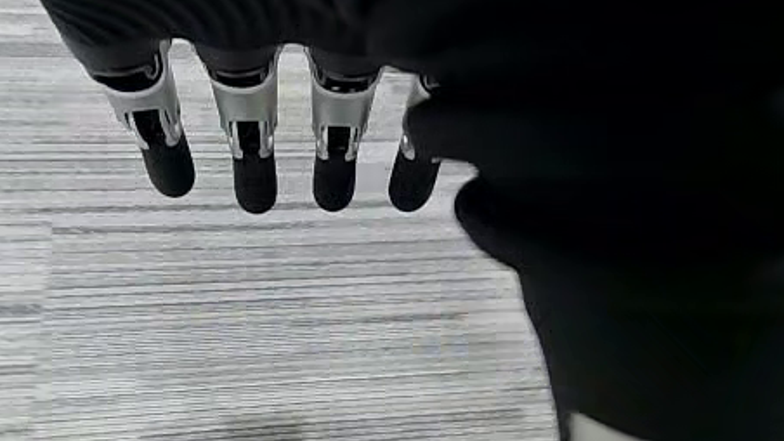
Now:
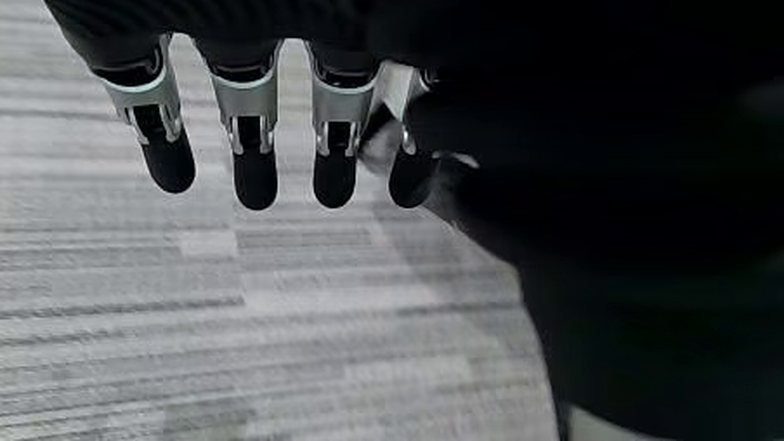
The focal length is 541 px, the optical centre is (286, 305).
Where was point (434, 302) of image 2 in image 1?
hidden
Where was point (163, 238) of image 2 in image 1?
hidden
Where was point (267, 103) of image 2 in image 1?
on the gripper
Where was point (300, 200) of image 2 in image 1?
hidden
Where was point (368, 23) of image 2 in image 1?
on the gripper
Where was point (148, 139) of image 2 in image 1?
on the gripper
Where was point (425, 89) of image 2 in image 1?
on the gripper
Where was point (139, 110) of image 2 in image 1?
on the gripper
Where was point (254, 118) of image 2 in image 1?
on the gripper
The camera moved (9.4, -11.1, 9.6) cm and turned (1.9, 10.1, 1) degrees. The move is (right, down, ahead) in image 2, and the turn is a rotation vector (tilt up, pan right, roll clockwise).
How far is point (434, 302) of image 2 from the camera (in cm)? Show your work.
Same point in image 1: hidden, so can't triangulate
Depth by eye ≈ 71.7 cm
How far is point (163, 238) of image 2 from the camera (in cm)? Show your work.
Same point in image 1: hidden, so can't triangulate
Depth by eye ≈ 65.5 cm
